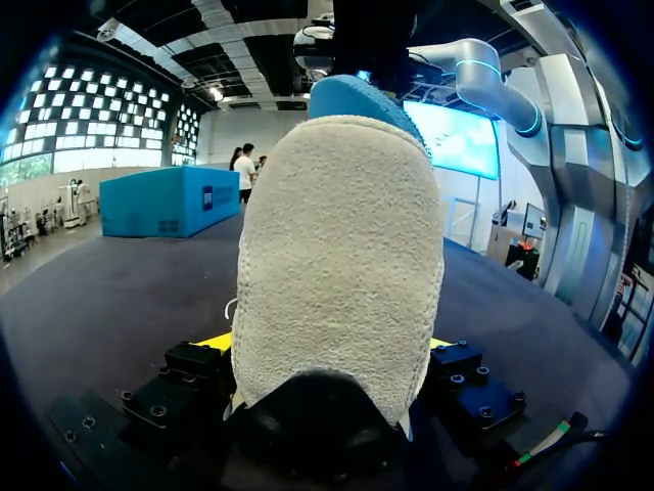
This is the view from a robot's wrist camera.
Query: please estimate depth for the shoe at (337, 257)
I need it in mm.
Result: 63mm
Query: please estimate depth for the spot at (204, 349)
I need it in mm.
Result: 79mm
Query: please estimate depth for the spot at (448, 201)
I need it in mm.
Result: 2995mm
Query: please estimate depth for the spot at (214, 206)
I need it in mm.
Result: 478mm
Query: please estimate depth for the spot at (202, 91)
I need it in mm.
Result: 4277mm
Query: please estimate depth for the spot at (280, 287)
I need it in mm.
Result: 65mm
